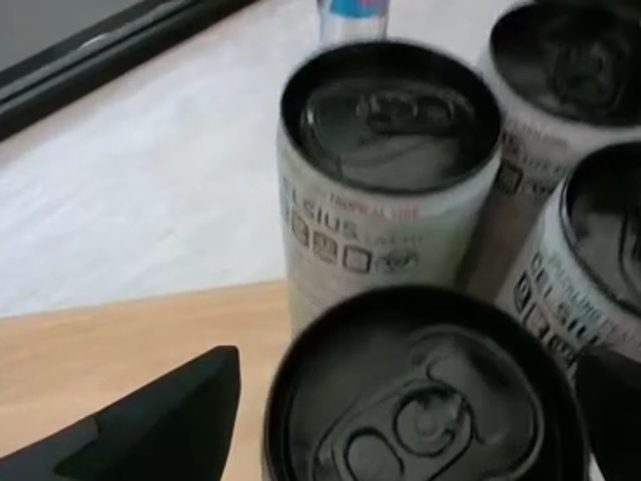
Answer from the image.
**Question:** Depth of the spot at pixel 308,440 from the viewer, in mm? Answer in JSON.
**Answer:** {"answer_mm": 93}

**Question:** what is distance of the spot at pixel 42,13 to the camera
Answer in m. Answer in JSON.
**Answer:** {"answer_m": 1.825}

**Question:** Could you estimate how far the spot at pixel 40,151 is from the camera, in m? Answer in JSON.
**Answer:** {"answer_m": 0.400}

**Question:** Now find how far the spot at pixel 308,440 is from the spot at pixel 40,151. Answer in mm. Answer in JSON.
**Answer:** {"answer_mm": 372}

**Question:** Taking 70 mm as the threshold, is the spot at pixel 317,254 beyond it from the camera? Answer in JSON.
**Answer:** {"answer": true}

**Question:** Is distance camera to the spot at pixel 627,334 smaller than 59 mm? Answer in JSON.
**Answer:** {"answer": false}

